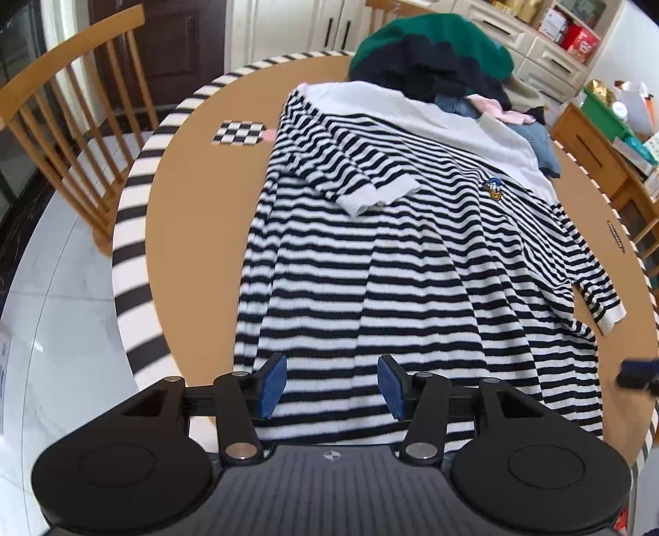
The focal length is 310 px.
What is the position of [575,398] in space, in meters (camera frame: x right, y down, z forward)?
(0.244, 0.114, 0.225)

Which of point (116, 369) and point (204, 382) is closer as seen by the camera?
point (204, 382)

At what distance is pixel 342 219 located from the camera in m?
0.267

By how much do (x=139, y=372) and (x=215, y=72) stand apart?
1849mm

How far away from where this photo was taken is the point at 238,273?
8.88 inches

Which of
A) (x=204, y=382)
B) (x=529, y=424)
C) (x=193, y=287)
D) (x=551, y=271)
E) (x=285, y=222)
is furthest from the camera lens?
(x=551, y=271)

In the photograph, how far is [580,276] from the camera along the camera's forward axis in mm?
308

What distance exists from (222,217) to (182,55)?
178.1 cm

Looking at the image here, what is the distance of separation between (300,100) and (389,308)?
290mm

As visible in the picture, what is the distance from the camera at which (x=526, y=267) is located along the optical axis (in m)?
0.276

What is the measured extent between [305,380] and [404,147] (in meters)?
0.296

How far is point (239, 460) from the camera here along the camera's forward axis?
56 millimetres

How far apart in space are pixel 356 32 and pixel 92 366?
1599 millimetres

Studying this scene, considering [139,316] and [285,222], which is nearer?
[139,316]

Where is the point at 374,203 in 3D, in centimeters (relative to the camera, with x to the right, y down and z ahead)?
(3.7, -7.5, 27.1)

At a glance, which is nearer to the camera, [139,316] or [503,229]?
[139,316]

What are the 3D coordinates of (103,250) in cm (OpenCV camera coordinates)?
(-51.5, -8.0, 54.8)

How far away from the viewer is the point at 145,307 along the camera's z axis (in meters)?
0.197

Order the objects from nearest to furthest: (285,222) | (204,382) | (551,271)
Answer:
(204,382) → (285,222) → (551,271)

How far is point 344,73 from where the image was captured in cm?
44.8

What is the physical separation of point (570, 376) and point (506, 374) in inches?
3.66

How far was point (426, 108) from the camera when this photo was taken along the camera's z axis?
1.248 ft

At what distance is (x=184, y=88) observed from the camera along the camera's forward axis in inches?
55.99
